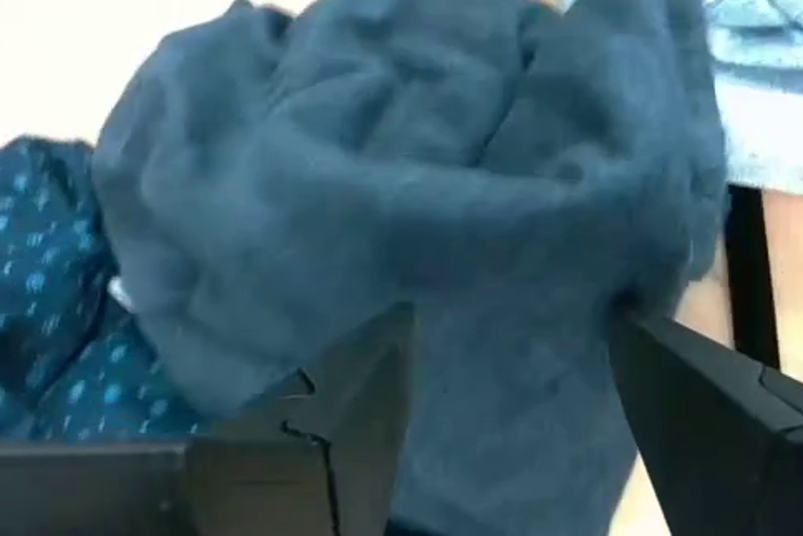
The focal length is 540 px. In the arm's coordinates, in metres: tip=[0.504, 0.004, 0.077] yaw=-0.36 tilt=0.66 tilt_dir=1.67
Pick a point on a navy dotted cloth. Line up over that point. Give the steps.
Navy dotted cloth: at (53, 372)
Spot straight below the gripper: (528, 333)
Gap right in the picture ≈ -0.160 m
Gap up in the picture ≈ -0.010 m
Picture right, in the arm's axes = (cos(yaw), sin(yaw)) = (cos(-0.36), sin(-0.36)) = (0.936, -0.352)
Picture up, in the arm's axes = (-sin(yaw), cos(yaw)) = (0.352, 0.936)
Move = gap right · picture right + gap up · picture up = -0.160 · (0.936, -0.352) + (-0.010) · (0.352, 0.936) = (-0.153, 0.047) m
Target = tip + move = (0.504, 0.004) + (-0.153, 0.047) = (0.351, 0.051) m
Distance to move = √((-0.153)² + 0.047²) = 0.160 m
Lined up already (within 0.02 m)? 0.160 ≥ 0.02, so no
